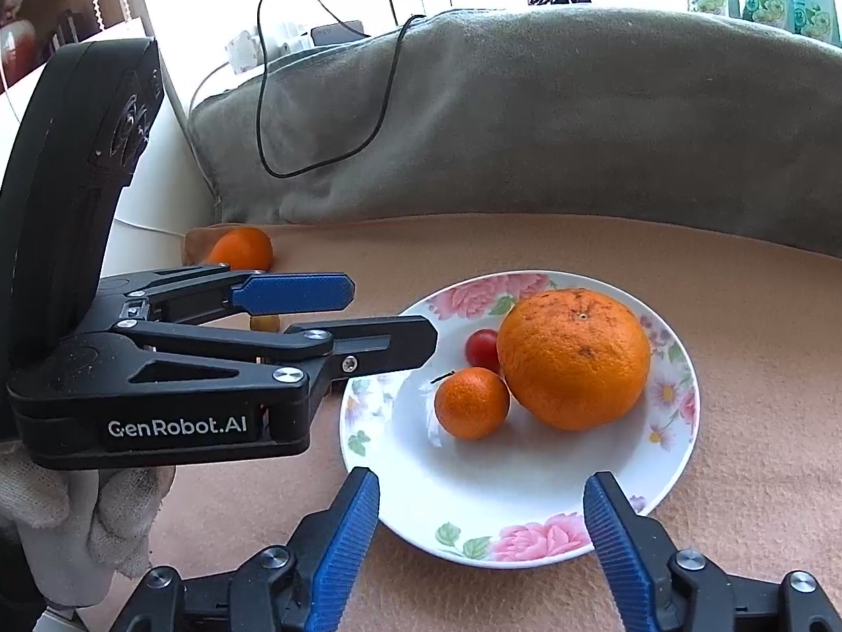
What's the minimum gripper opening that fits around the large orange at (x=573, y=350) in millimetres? 69 mm
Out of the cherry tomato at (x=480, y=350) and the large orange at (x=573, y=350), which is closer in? The large orange
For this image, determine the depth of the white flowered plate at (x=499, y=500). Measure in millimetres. 183 mm
